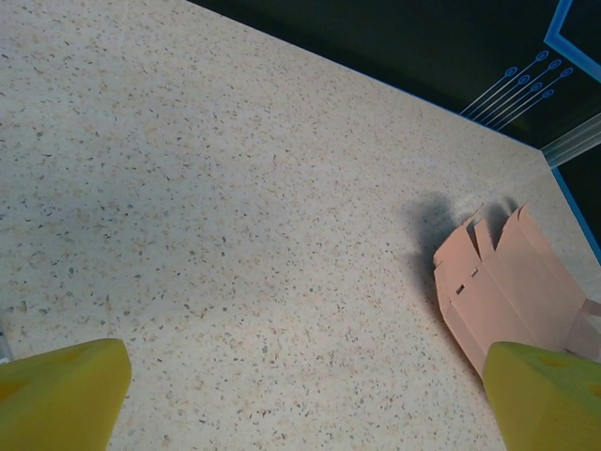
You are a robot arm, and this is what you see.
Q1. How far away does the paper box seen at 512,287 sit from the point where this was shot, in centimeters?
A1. 44.6 cm.

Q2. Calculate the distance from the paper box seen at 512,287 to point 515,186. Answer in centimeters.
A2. 21.2 cm.

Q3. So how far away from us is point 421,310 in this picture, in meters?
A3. 0.346 m.

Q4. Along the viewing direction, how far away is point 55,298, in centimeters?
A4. 20.2 cm.

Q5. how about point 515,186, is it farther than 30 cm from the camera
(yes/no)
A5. Yes.

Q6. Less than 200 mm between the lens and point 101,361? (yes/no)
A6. Yes.

